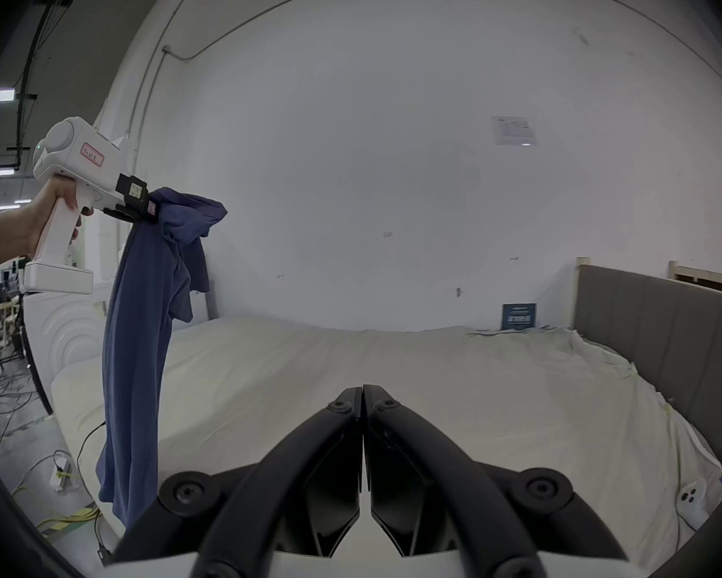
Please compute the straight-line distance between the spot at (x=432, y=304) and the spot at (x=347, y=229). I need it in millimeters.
572 mm
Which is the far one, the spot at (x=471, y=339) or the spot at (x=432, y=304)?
the spot at (x=432, y=304)
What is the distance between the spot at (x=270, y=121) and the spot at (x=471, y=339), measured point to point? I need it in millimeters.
1711 mm
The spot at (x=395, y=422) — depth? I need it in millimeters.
76 mm
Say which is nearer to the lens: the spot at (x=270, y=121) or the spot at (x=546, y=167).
the spot at (x=546, y=167)
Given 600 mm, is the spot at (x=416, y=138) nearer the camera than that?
no
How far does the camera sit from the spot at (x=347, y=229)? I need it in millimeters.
1261 mm
